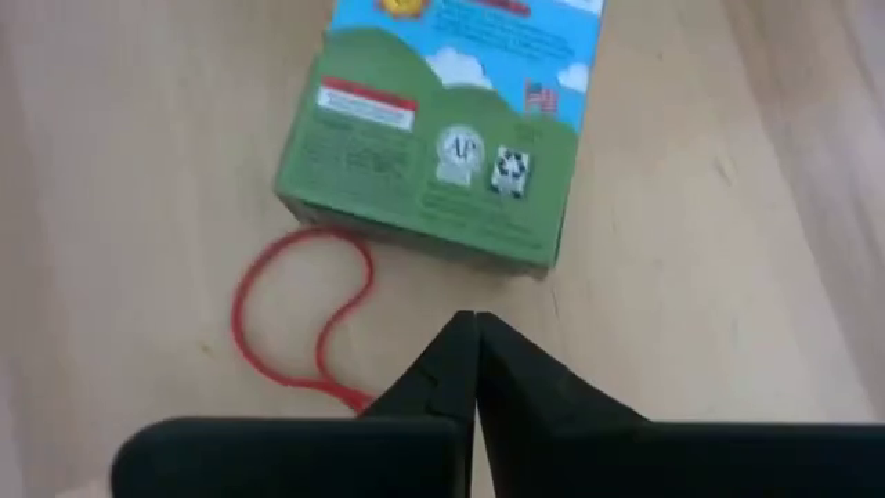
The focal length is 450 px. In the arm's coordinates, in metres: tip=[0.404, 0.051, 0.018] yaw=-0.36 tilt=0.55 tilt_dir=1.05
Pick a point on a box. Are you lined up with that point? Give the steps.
Box: at (432, 150)
Where the gripper would land: (464, 329)
Offset right in the picture ~ -0.012 m
Offset up in the picture ~ 0.044 m
Picture right, in the arm's axes = (cos(yaw), sin(yaw)) = (cos(-0.36), sin(-0.36)) = (0.936, -0.352)
Picture up, in the arm's axes = (-sin(yaw), cos(yaw)) = (0.352, 0.936)
Move = offset right * picture right + offset up * picture up = -0.012 * (0.936, -0.352) + 0.044 * (0.352, 0.936) = (0.004, 0.045) m
New position = tip + move = (0.404, 0.051) + (0.004, 0.045) = (0.408, 0.096) m
Length of the move = sqrt(0.004**2 + 0.045**2) = 0.045 m
Lined up (within 0.02 m)? 0.045 >= 0.02, so no
